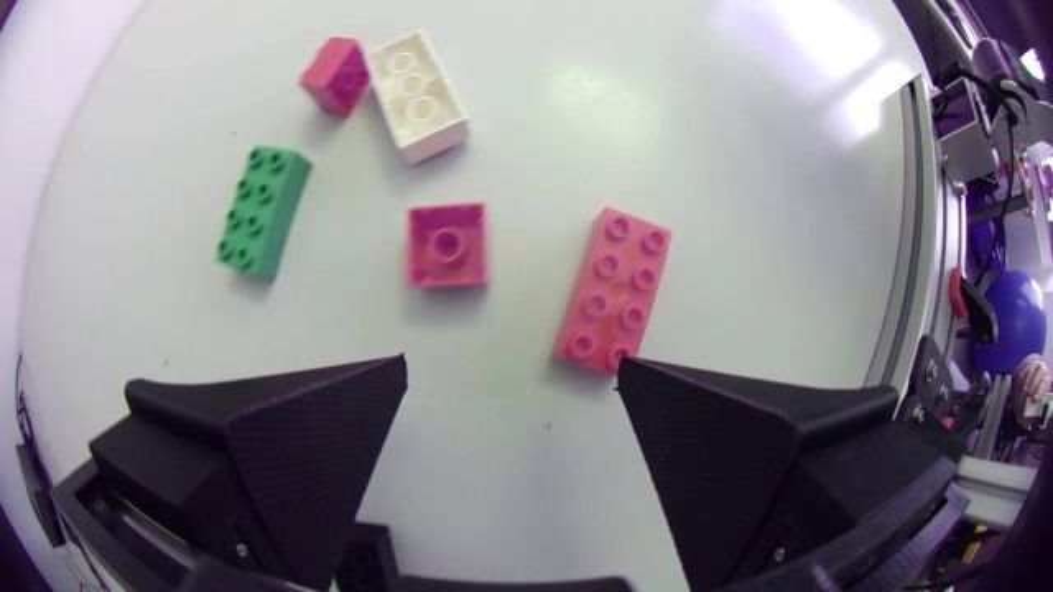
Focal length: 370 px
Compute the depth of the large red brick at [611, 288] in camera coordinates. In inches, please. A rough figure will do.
6

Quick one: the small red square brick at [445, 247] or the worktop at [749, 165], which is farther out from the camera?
worktop

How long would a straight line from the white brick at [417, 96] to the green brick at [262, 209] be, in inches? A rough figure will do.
4

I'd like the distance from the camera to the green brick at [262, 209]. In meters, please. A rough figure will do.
0.15

